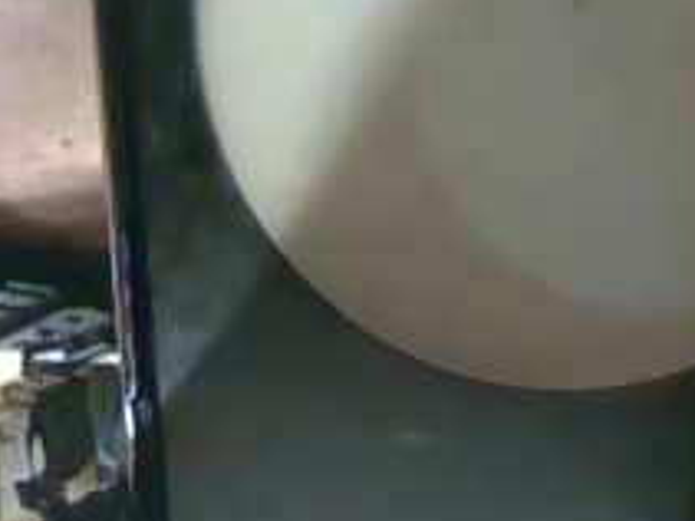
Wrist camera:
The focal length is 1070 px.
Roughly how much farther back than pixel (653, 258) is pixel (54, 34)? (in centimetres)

27.8 centimeters more distance.

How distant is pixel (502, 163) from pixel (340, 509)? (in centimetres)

It comes to 3.2 centimeters.

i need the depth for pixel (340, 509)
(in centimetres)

Depth: 9.1 centimeters.

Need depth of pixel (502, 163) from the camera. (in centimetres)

The depth is 8.2 centimeters.

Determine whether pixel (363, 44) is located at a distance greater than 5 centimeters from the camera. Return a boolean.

true

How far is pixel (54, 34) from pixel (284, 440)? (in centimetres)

Just about 29.4 centimeters.

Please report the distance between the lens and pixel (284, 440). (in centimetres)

It's about 9.1 centimeters away.

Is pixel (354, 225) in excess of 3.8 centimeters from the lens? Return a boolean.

true

